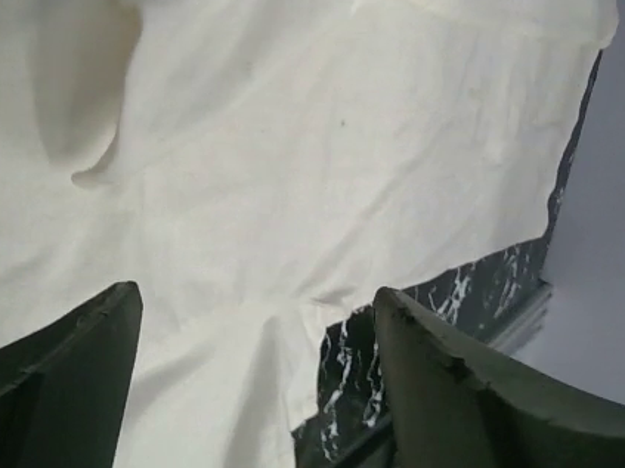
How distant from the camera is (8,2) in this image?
18.3 centimetres

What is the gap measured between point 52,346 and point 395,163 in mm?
334

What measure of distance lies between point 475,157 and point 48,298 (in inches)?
14.87

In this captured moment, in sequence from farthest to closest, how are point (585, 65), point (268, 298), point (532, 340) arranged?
point (532, 340) → point (585, 65) → point (268, 298)

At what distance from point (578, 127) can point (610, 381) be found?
1.293ft

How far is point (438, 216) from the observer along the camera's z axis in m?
0.489

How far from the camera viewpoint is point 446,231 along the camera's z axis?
1.690 feet

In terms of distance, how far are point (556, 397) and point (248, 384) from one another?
0.304 metres

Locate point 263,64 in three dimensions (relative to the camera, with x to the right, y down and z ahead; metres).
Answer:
(-0.022, -0.076, 0.256)

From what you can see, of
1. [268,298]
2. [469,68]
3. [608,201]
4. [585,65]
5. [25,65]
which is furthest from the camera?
[608,201]

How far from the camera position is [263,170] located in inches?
12.09

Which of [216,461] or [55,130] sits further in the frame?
[216,461]

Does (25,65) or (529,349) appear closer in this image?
(25,65)

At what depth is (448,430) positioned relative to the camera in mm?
96

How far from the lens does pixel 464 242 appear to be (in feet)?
1.818

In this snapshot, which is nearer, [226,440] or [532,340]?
[226,440]

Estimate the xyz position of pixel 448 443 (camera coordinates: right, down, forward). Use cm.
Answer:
(2.2, 3.4, 9.6)

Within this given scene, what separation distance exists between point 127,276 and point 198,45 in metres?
0.109

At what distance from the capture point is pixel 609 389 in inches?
34.13

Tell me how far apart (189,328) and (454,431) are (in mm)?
231

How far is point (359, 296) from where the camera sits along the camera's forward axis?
43.7 centimetres

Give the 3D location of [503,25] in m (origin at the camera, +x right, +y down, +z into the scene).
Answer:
(0.147, -0.162, 0.455)

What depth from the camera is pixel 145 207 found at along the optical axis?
0.255m
